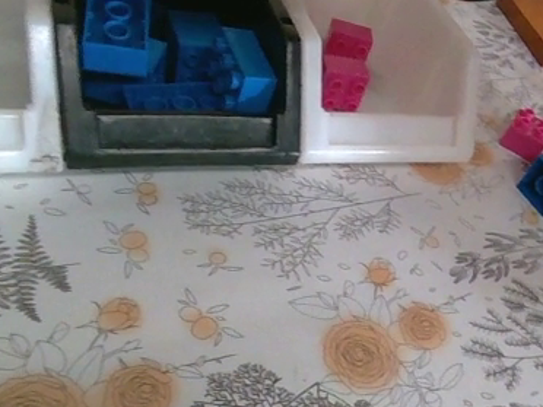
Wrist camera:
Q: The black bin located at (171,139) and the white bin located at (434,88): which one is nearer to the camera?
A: The black bin
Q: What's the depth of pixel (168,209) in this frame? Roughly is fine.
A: About 32 cm
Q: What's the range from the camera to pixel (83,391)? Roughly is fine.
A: About 24 cm
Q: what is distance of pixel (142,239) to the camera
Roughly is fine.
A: About 30 cm
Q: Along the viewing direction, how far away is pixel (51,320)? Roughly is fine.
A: About 26 cm
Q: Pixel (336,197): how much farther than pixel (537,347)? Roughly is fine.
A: About 5 cm
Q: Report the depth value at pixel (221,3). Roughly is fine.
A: About 40 cm
